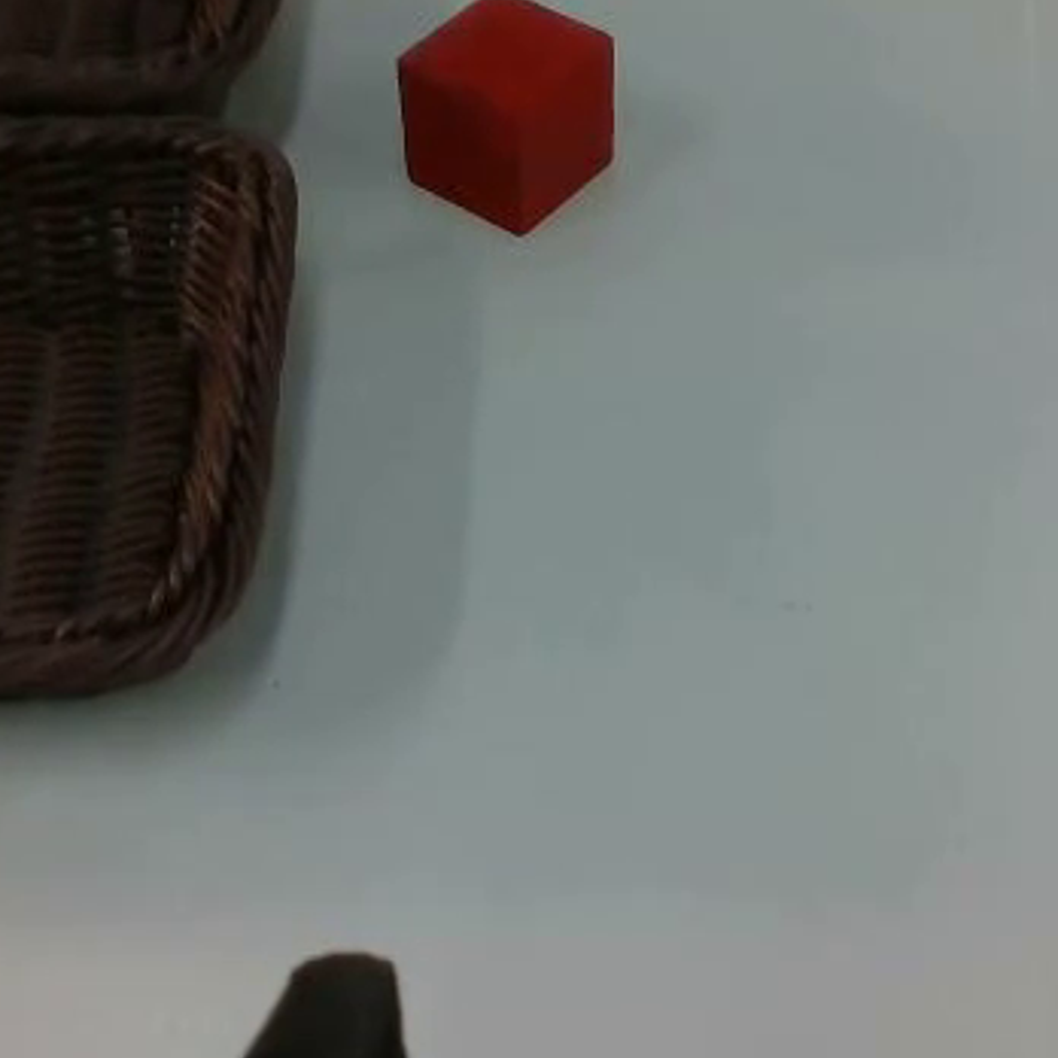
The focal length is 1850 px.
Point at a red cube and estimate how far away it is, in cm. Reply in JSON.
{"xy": [506, 107], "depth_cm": 55.9}
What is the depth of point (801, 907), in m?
0.434
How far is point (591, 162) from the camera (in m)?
0.603
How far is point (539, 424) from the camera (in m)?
0.540
